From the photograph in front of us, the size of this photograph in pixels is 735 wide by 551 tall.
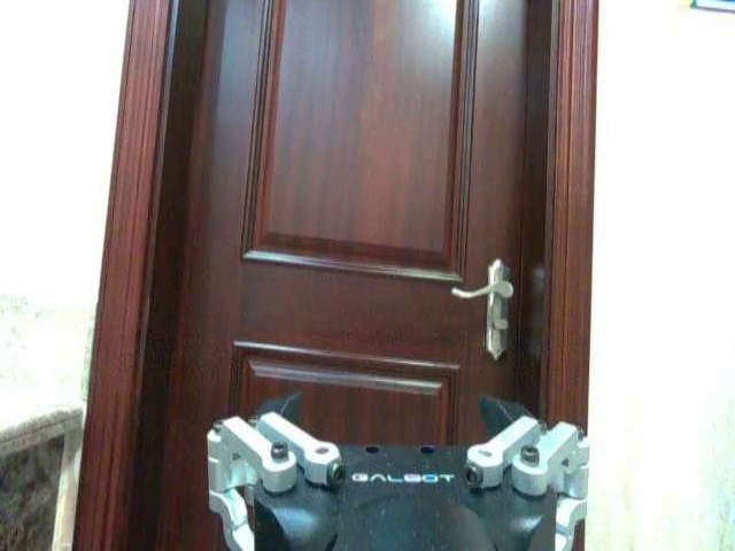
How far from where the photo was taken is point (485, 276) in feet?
2.438

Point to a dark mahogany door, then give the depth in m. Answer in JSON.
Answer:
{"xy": [357, 207], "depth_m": 0.743}

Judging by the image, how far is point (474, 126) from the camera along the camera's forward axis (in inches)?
29.94

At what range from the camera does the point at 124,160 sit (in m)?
0.624

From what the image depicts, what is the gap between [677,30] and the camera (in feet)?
2.255

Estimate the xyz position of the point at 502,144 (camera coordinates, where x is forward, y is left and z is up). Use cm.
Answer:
(76.0, -25.9, 20.9)

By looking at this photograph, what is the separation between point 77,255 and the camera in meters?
0.623

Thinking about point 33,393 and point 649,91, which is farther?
point 649,91

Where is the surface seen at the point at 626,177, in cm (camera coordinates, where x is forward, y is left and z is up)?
(66.6, -45.0, 13.9)

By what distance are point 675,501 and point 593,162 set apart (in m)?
0.459

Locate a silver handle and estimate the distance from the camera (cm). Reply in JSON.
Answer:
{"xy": [490, 301], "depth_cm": 72.8}

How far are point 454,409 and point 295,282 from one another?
36.2 cm

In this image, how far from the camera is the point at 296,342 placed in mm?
722

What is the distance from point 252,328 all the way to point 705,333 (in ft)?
2.709

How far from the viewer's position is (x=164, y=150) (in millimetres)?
642

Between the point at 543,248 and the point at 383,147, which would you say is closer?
the point at 543,248

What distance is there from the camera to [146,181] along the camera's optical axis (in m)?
0.623

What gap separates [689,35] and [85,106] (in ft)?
3.594
